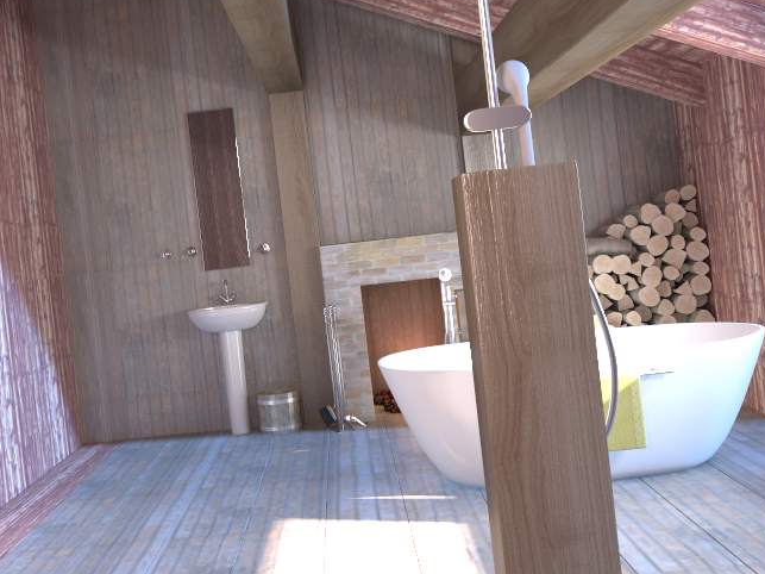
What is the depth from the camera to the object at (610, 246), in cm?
730.2
